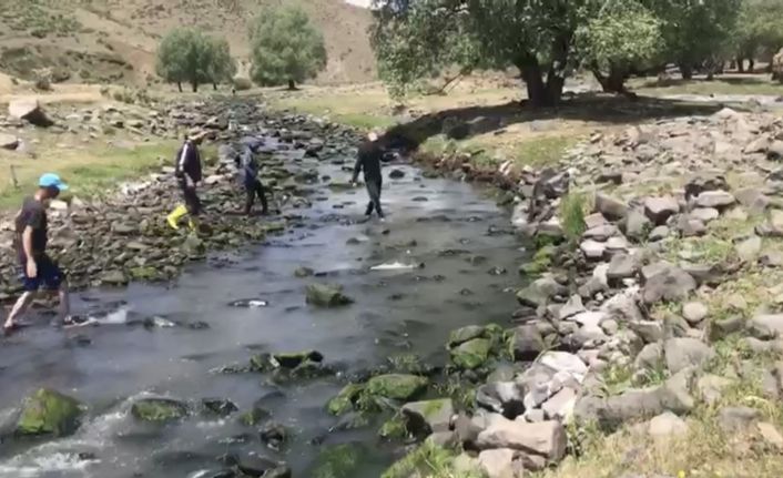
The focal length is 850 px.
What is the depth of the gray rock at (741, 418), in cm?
800.8
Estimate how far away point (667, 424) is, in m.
8.164
